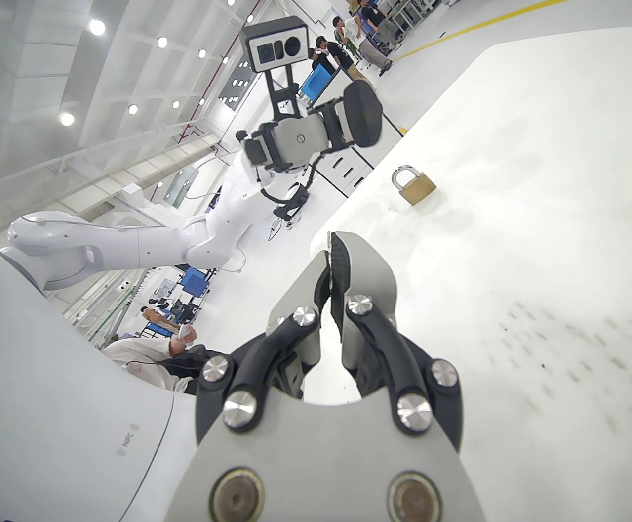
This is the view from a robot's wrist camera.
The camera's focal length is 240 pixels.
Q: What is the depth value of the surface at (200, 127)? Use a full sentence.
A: The surface at (200, 127) sits 550.4 cm from the camera.
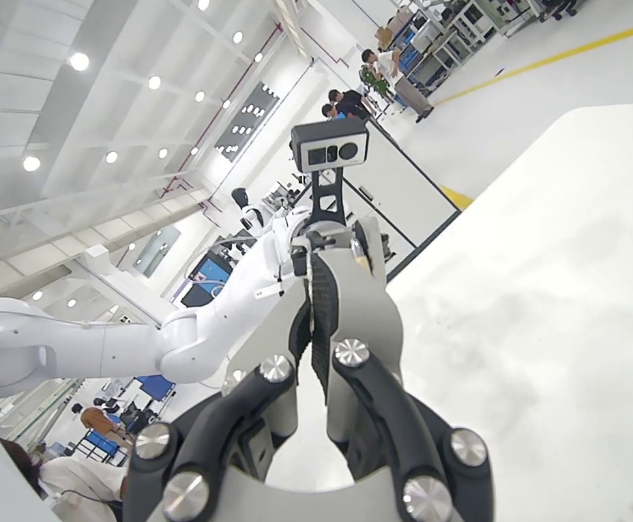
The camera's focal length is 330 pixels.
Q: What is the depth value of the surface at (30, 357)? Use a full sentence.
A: The surface at (30, 357) sits 44.8 cm from the camera.
